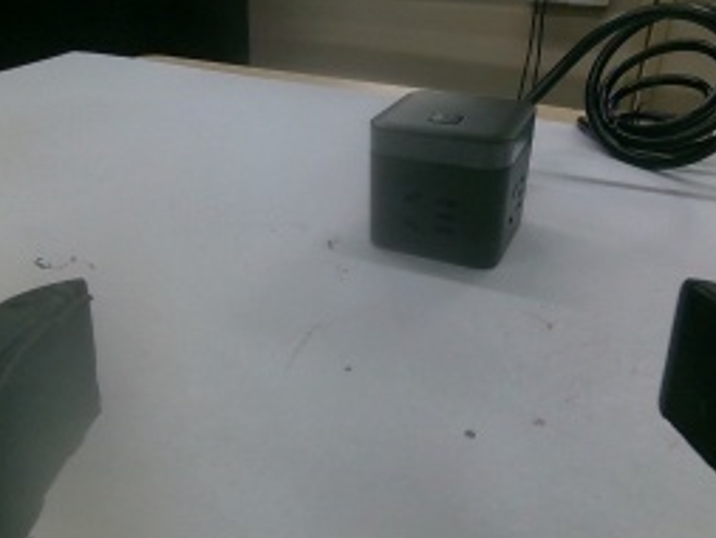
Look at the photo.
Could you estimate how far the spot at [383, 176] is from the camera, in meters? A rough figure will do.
0.26 meters
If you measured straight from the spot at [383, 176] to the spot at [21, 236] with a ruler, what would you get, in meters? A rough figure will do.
0.18 meters
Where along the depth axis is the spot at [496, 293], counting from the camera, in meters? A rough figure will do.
0.25 meters
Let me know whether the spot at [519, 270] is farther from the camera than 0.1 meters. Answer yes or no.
yes
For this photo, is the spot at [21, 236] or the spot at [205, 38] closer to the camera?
the spot at [21, 236]
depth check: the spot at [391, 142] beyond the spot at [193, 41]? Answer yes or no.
no
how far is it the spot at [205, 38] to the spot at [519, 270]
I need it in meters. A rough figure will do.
1.19 meters
